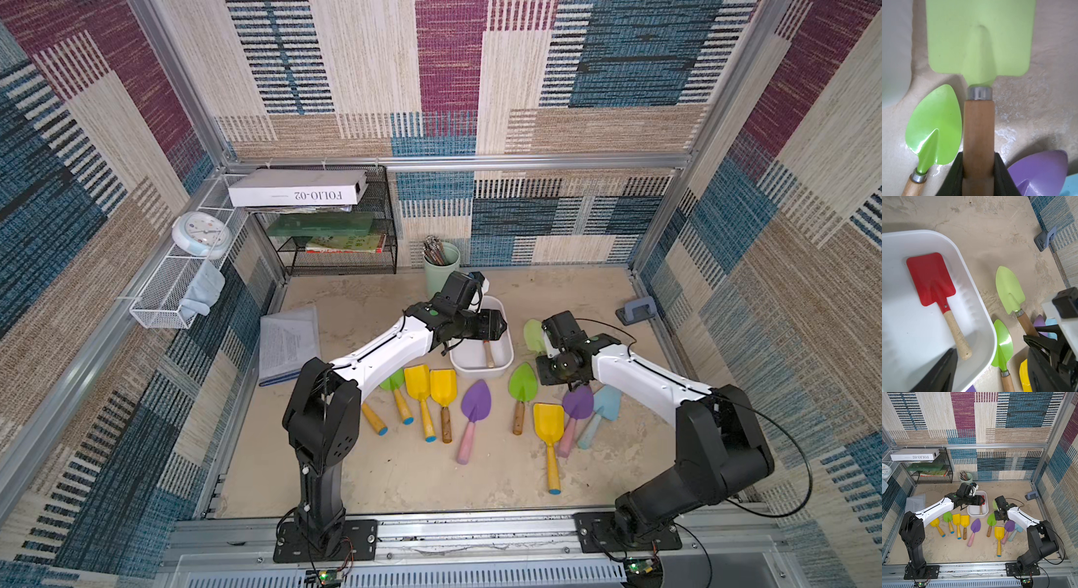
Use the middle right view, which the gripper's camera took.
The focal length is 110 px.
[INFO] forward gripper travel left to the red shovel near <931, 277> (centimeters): 14.4
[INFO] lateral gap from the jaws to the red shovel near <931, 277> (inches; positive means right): -4.8
